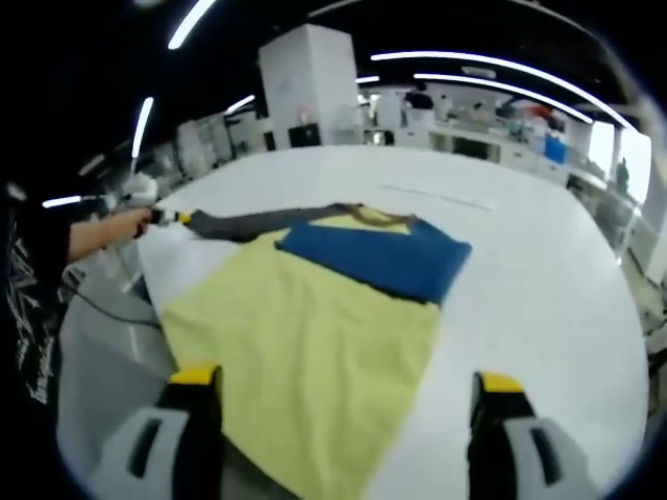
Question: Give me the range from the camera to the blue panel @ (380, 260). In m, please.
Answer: 0.302 m.

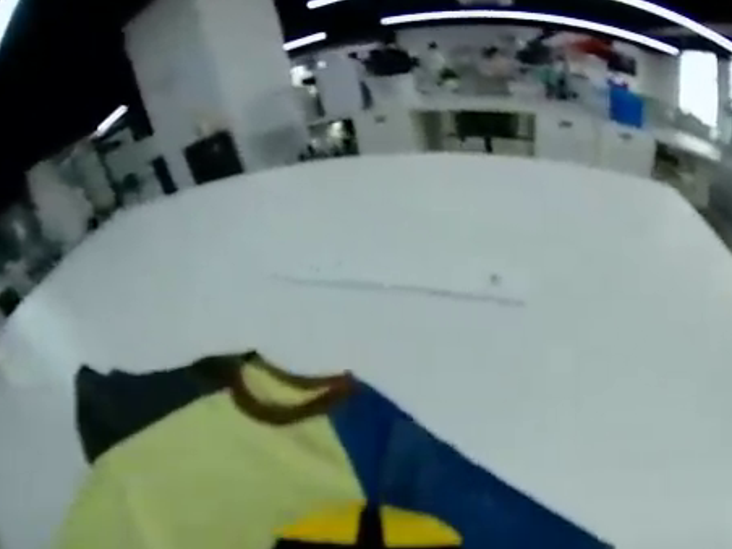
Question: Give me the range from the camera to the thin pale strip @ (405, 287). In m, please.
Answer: 0.380 m.

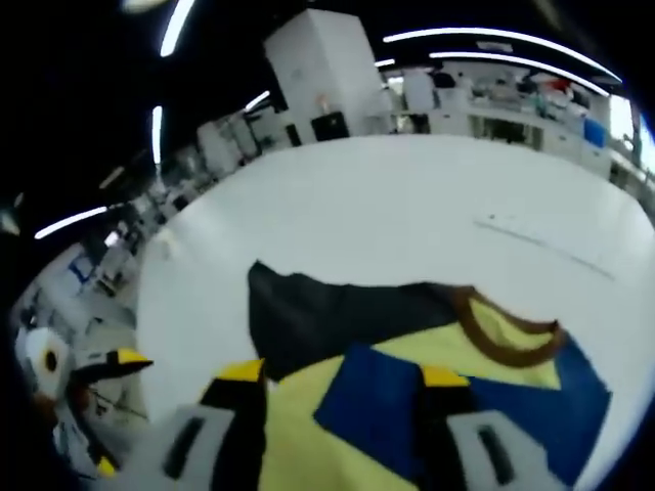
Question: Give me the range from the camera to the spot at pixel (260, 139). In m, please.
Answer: 4.424 m.

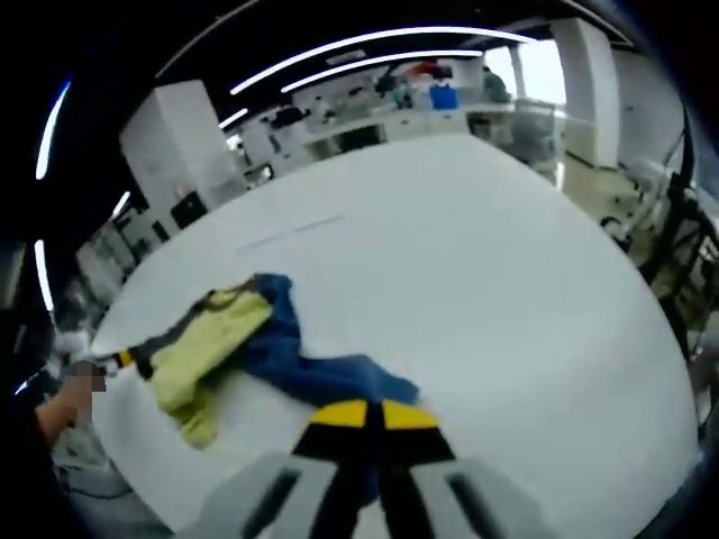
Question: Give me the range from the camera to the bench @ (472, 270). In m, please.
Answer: 0.253 m.

